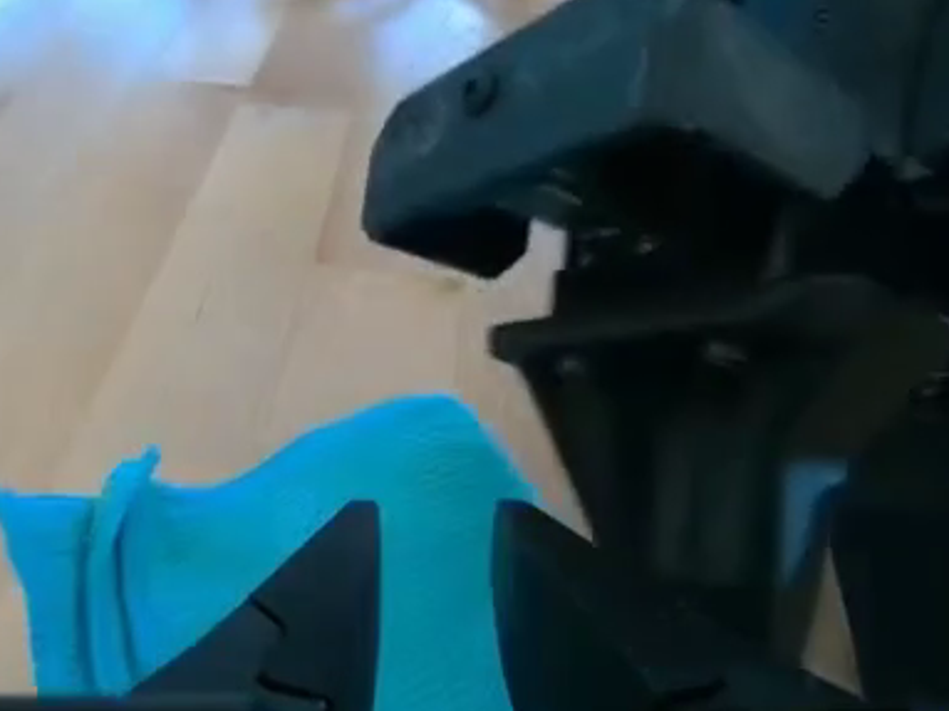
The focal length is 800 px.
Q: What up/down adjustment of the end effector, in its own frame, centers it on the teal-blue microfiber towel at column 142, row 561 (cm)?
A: down 3.5 cm
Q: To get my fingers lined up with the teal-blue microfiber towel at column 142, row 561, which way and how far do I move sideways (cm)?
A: left 5.7 cm
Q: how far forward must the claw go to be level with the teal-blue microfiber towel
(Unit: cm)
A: 5.4 cm
